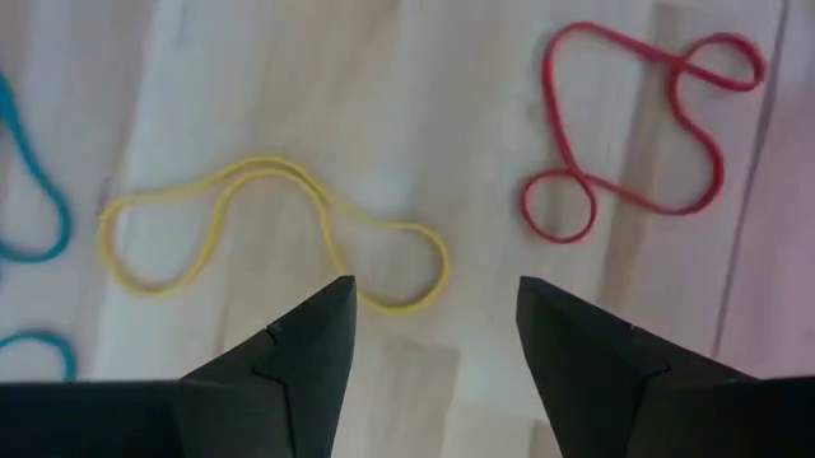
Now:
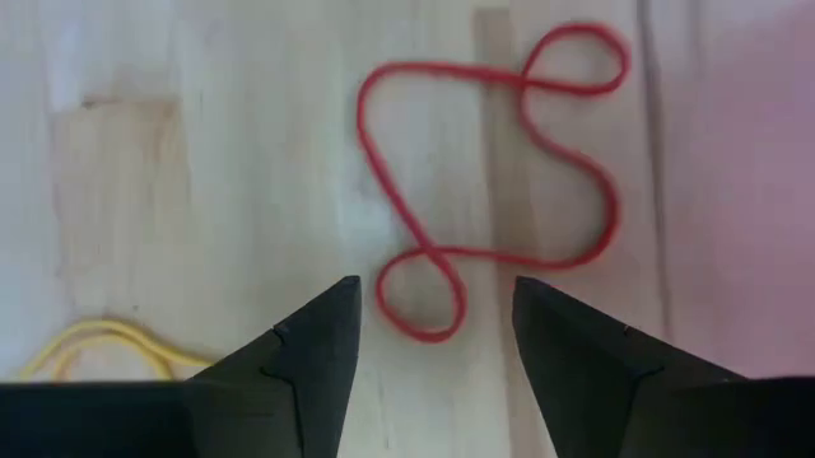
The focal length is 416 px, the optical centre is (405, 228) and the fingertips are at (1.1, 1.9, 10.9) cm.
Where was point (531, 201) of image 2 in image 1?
[656, 157]
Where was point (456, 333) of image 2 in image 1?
[583, 238]
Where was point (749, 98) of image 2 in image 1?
out of view
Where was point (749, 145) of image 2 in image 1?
out of view
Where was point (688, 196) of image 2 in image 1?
[773, 184]
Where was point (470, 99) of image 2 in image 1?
[635, 68]
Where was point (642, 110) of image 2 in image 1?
[759, 112]
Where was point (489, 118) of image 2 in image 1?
[645, 87]
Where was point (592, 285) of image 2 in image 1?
[682, 234]
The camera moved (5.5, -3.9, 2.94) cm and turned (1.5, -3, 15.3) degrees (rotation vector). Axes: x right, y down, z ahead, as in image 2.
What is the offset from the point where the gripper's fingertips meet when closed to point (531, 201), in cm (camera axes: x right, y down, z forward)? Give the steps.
Match in image 1: (656, 157)
Lens distortion: small
With the camera's turn undone = (656, 157) rotated by (-1.5, 3, -15.3) degrees = (657, 98)
Parallax in x = 657 - 531 = 126 px
Pixels from centre = 657 - 405 = 252 px
Depth = (focal length * move right - pixels from centre * move ahead) / parallax = (416 * 5.5 - 252 * 2.94) / 126 = (2288 - 740.88) / 126 = 1547.12 / 126 = 12.3 cm
Right of the camera = (x - centre x) * depth / focal length = (531 - 405) * 12.3 / 416 = 3.7 cm
Down from the camera = (y - centre y) * depth / focal length = (201 - 228) * 12.3 / 416 = -0.8 cm
Offset = (right, down, depth) - fingertips = (3.7, -0.8, 12.3) - (1.1, 1.9, 10.9) = (2.6, -2.7, 1.4) cm
Between the fingers? no
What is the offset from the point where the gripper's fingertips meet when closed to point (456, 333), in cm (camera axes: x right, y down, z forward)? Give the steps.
Match in image 1: (583, 238)
Lens distortion: small
With the camera's turn undone = (583, 238) rotated by (-1.5, 3, -15.3) degrees = (607, 198)
Parallax in x = 607 - 456 = 151 px
Pixels from centre = 607 - 405 = 202 px
Depth = (focal length * move right - pixels from centre * move ahead) / parallax = (416 * 5.5 - 202 * 2.94) / 151 = (2288 - 593.88) / 151 = 1694.12 / 151 = 11.2 cm
Right of the camera = (x - centre x) * depth / focal length = (456 - 405) * 11.2 / 416 = 1.4 cm
Down from the camera = (y - centre y) * depth / focal length = (333 - 228) * 11.2 / 416 = 2.8 cm
Offset = (right, down, depth) - fingertips = (1.4, 2.8, 11.2) - (1.1, 1.9, 10.9) = (0.3, 0.9, 0.3) cm
Between the fingers? maybe
